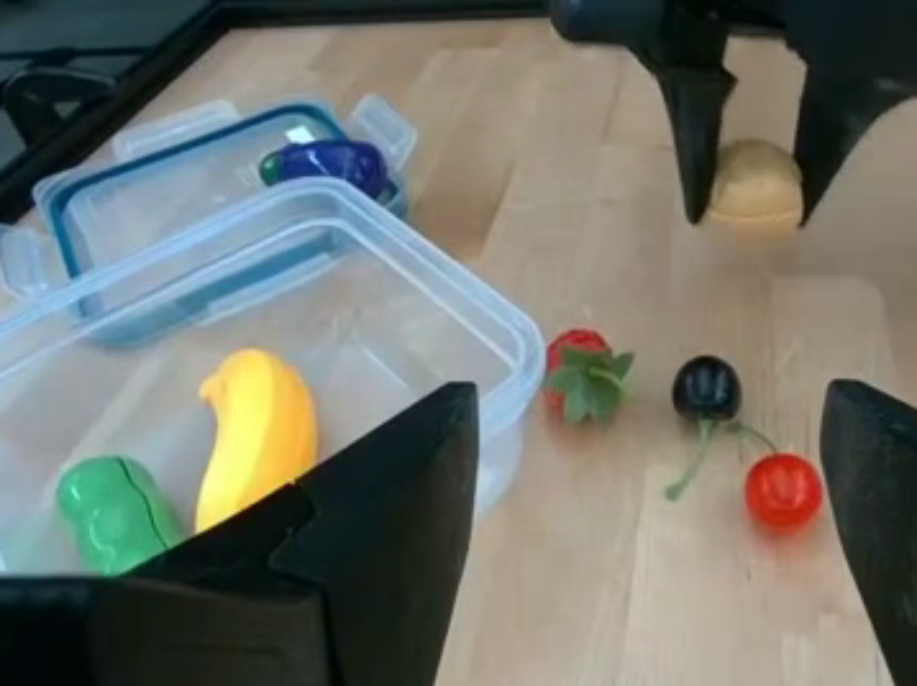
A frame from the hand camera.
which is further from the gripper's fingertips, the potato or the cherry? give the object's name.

The potato.

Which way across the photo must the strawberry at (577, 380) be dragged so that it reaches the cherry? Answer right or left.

Right.

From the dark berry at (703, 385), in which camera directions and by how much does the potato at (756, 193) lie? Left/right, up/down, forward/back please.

0.026 meters to the right, then 0.073 meters up, then 0.029 meters forward.

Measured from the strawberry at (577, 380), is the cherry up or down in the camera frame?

Down.

